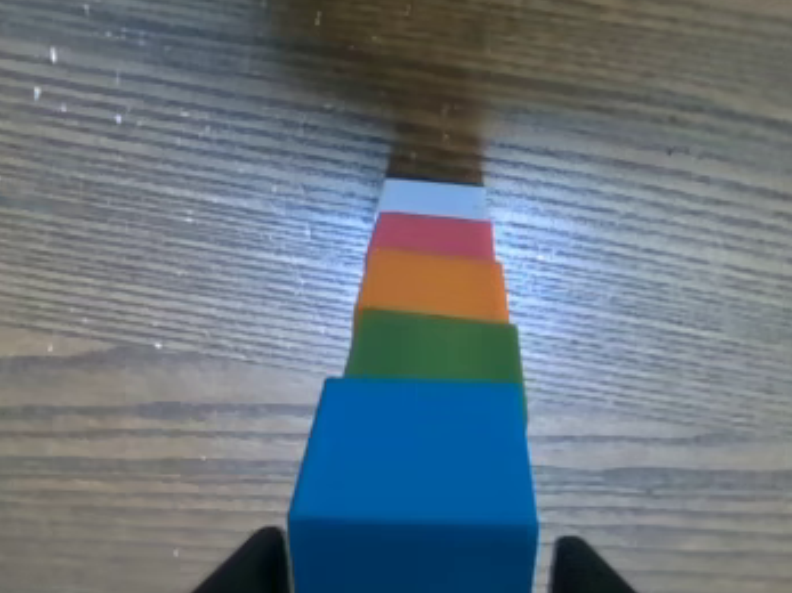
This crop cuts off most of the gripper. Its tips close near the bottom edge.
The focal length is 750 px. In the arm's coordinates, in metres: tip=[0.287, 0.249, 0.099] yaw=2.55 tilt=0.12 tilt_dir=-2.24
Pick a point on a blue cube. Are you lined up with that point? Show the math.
Blue cube: at (416, 475)
Where the gripper would land: (421, 565)
Gap right in the picture ≈ 0.000 m
Gap up in the picture ≈ 0.019 m
Picture right, in the arm's axes = (cos(yaw), sin(yaw)) = (cos(2.55), sin(2.55)) = (-0.830, 0.558)
Picture up, in the arm's axes = (-sin(yaw), cos(yaw)) = (-0.558, -0.830)
Move = gap right × picture right + gap up × picture up = 0.000 × (-0.830, 0.558) + 0.019 × (-0.558, -0.830) = (-0.011, -0.016) m
New position = tip + move = (0.287, 0.249) + (-0.011, -0.016) = (0.276, 0.233) m
Distance to move = √((-0.011)² + (-0.016)²) = 0.019 m
Lined up (within 0.02 m)? 0.019 < 0.02, so yes
